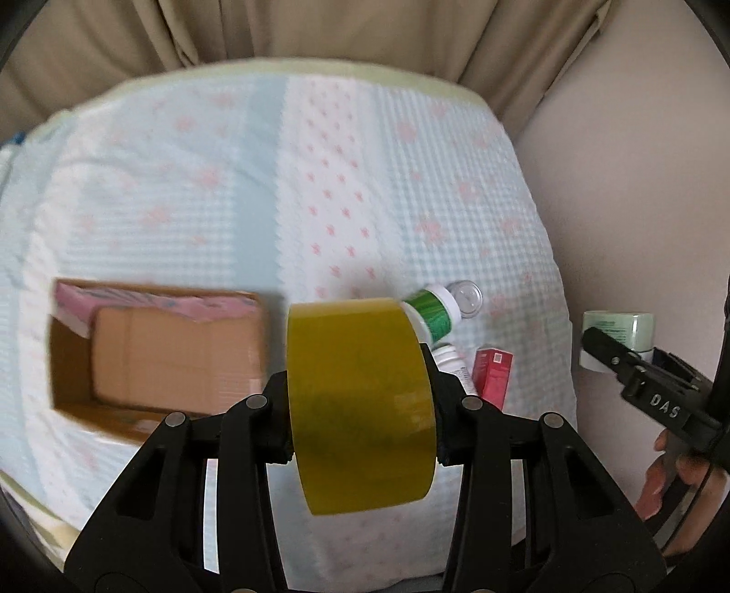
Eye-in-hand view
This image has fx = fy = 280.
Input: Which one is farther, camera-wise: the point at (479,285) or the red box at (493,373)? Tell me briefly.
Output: It's the point at (479,285).
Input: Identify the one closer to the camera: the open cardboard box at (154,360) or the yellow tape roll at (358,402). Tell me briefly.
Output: That would be the yellow tape roll.
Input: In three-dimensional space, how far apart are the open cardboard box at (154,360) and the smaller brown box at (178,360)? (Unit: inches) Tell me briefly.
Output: approx 1.6 inches
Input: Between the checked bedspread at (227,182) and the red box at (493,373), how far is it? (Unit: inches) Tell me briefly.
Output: Close to 19.3 inches.
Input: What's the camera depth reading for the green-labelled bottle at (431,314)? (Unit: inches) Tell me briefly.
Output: It's 13.1 inches away.
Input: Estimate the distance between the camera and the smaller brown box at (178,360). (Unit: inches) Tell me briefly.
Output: Roughly 11.9 inches from the viewpoint.
